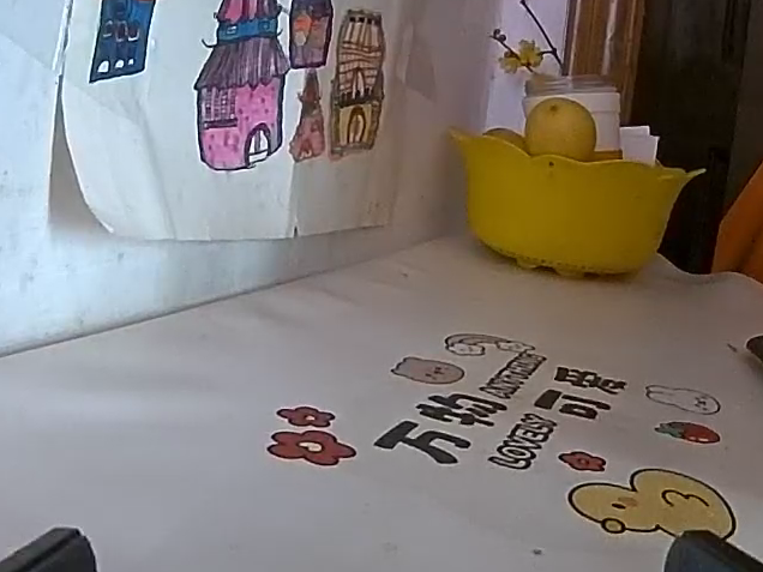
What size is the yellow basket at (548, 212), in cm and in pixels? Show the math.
Real span: about 16.9 cm
Edge pixels: (467, 193), (665, 229)
Span in pixels = sqrt((665 - 467)^2 + (229 - 193)^2) = 201 px
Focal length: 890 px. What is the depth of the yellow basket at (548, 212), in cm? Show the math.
Depth = focal length * real span / span in pixels = 890 * 16.9 / 201 = 74.8 cm
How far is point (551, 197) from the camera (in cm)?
68.2
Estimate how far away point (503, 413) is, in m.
0.385
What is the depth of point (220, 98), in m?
0.456
